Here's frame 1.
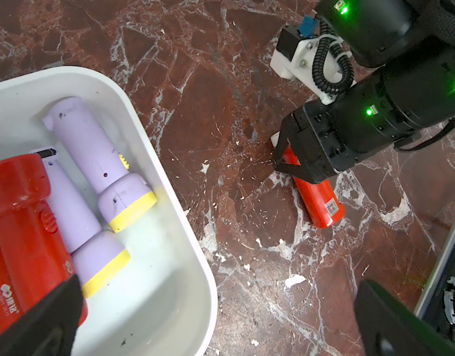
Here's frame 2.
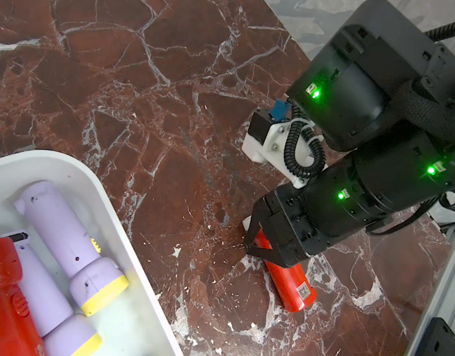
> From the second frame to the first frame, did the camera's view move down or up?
down
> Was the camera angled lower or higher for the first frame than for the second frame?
lower
